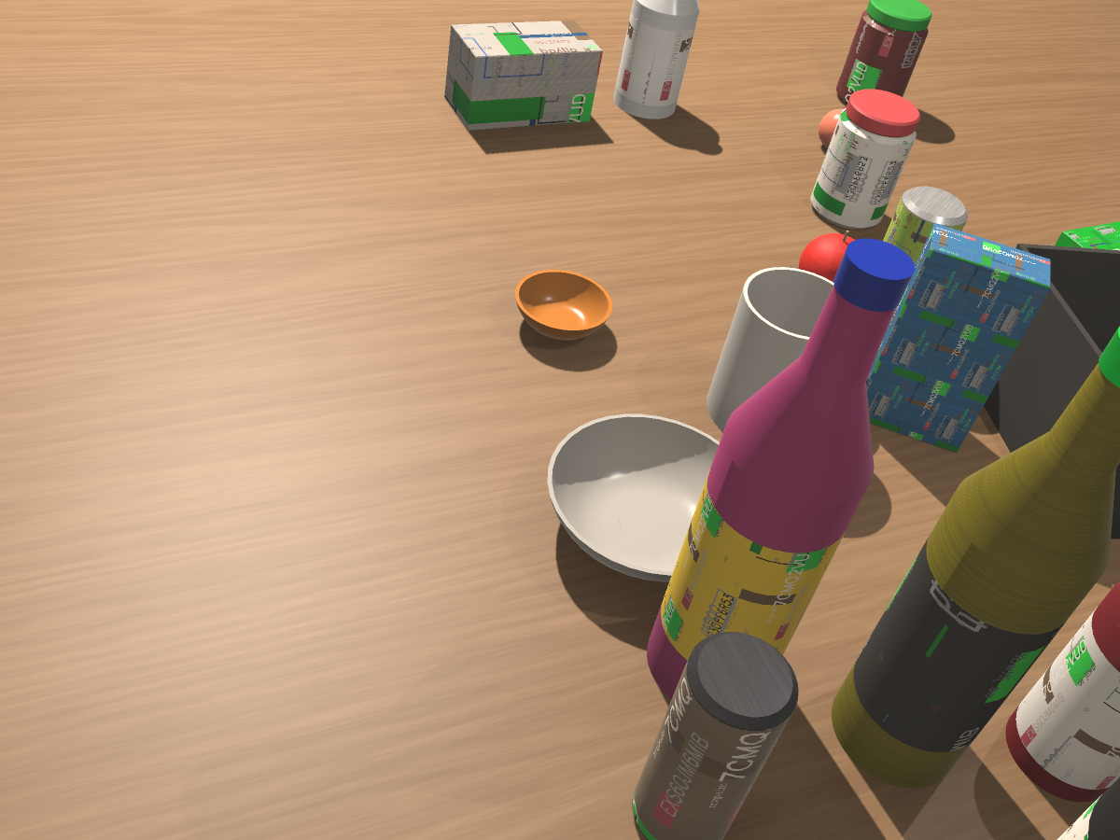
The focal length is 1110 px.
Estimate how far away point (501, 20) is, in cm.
130.1
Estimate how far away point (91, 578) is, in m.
0.651
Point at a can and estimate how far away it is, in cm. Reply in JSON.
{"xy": [714, 737], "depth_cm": 50.4}
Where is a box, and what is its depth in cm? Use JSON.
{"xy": [953, 335], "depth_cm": 79.6}
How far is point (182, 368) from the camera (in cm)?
79.1
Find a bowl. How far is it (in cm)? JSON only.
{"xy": [563, 303], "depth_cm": 90.9}
